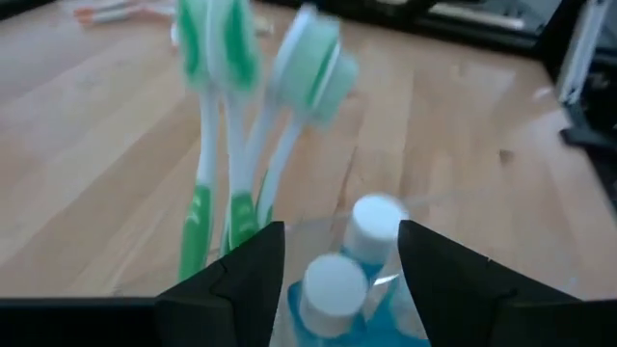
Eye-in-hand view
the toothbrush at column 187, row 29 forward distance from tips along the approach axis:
0.9 cm
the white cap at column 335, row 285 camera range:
11.2 cm
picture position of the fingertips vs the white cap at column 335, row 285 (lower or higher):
higher
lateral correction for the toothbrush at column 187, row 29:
left
